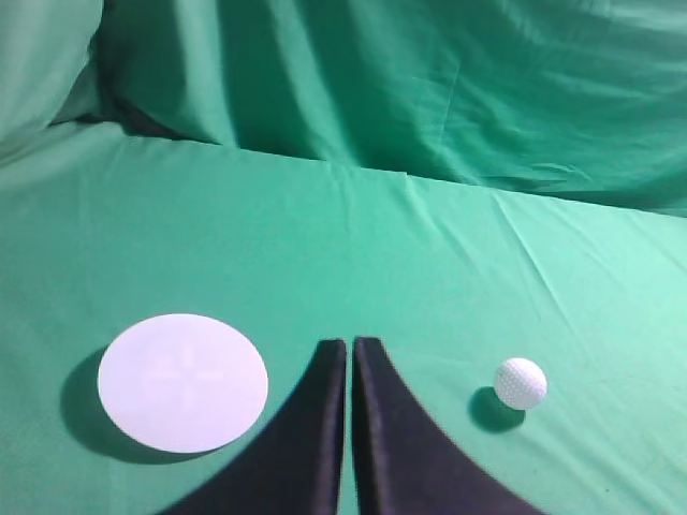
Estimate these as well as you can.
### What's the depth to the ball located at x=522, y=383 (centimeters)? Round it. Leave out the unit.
41

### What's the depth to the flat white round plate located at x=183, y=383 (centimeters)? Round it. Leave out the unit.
38

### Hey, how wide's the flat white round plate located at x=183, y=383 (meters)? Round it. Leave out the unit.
0.12

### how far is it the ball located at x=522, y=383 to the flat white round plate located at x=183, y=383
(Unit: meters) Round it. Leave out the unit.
0.25

